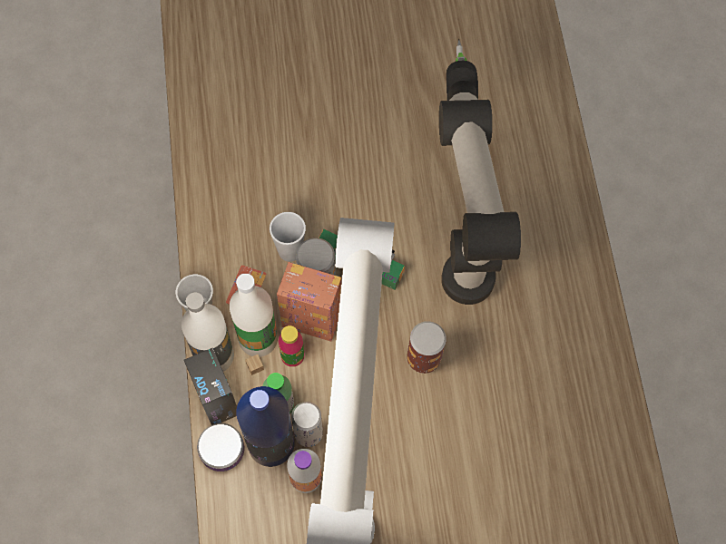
Depth estimate for the point at x=372, y=72, please. 2.4 metres
What's the distance from my viewpoint to the cup at x=288, y=233? 2.2 metres
Depth to the point at x=566, y=379, please. 2.1 metres
The point at x=185, y=296 vs the point at x=2, y=448, which is nearer the lens? The point at x=185, y=296
Estimate the real-world distance between the point at x=185, y=296 and the can at x=220, y=447. 0.3 metres
Let me know how far beyond the point at x=255, y=421 the point at x=647, y=430 sits along the viewing direction. 0.3 metres
I want to know how far the can at x=220, y=447 is from the camera. 2.0 metres
